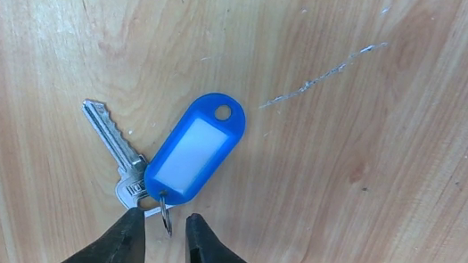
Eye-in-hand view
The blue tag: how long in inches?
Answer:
1.8 inches.
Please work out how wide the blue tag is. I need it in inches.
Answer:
0.8 inches.
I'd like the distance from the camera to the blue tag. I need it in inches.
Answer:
5.3 inches.
